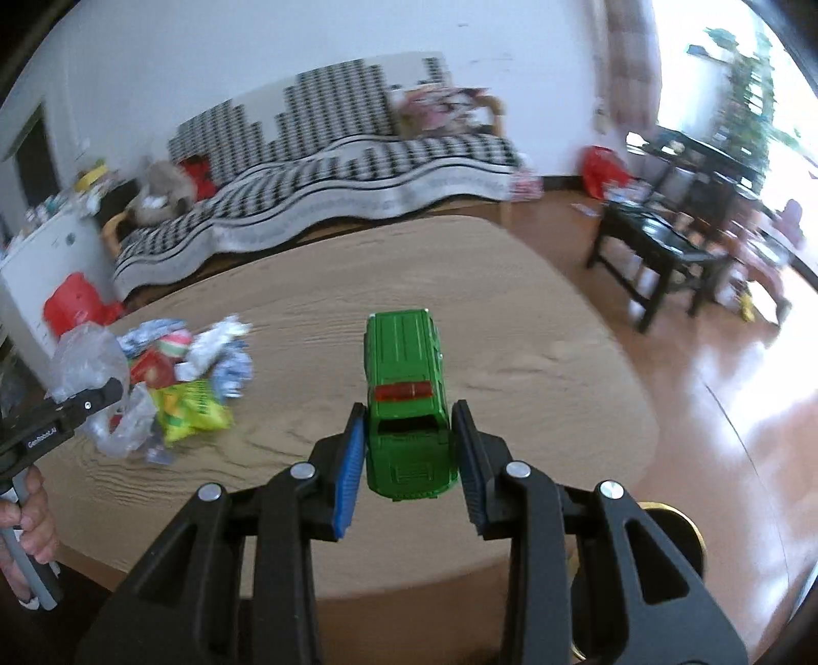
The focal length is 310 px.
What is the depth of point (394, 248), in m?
0.479
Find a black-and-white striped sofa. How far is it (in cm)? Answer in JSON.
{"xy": [327, 169], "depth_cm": 90.7}
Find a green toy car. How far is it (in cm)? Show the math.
Position in the image: (406, 403)
Edge pixels: (368, 409), (447, 401)
Span in pixels = √((447 - 368)² + (409 - 401)²) = 79 px
Real span ≈ 2.9 cm
Distance = focal length · real span / span in pixels = 310 · 2.9 / 79 = 11.4 cm
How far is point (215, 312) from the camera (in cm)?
43.2
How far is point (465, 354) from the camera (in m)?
0.304
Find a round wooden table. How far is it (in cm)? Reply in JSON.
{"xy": [511, 317], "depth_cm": 33.2}
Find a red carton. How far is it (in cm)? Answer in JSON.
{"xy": [153, 369], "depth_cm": 27.9}
